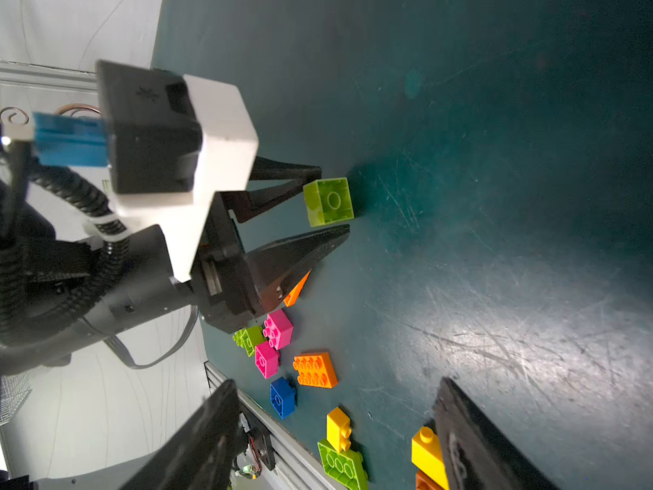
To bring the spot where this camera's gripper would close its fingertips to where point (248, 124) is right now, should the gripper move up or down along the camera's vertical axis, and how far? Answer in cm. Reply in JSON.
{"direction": "up", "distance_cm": 9.2}

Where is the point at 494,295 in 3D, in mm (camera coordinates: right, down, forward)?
(94, 26, 152)

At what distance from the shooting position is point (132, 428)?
0.725 m

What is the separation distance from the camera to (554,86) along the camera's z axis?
0.117m

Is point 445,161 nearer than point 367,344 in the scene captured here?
Yes

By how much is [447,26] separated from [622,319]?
6.11 inches

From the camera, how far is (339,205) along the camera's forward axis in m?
0.217

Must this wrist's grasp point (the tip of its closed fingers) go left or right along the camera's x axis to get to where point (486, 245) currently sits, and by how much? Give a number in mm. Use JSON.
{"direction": "right", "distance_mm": 86}

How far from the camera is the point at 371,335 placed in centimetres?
23.6

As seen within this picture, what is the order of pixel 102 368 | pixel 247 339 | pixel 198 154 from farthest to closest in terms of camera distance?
pixel 102 368 → pixel 247 339 → pixel 198 154

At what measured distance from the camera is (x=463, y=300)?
0.166 m

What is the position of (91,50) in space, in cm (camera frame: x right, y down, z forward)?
(-52.0, -40.1, 60.9)

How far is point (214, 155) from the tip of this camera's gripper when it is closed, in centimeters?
9.2

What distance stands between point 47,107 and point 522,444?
1.005 metres

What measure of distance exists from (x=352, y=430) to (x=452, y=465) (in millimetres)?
234

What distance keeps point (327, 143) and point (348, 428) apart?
10.21 inches

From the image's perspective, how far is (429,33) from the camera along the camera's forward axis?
15.3 cm

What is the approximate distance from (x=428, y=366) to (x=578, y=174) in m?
0.139

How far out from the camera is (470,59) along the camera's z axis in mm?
139

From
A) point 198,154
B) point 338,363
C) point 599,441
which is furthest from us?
point 338,363

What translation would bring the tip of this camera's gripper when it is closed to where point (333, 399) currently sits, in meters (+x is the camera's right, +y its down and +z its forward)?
(0.005, 0.106, 0.204)

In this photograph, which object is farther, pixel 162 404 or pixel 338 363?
pixel 162 404

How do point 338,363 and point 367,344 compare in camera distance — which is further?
point 338,363

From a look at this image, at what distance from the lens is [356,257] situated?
23.2cm

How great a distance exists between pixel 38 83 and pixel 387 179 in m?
0.884

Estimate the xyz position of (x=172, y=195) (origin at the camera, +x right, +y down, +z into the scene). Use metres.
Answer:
(-0.063, -0.019, 0.113)

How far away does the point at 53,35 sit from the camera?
21.97 inches
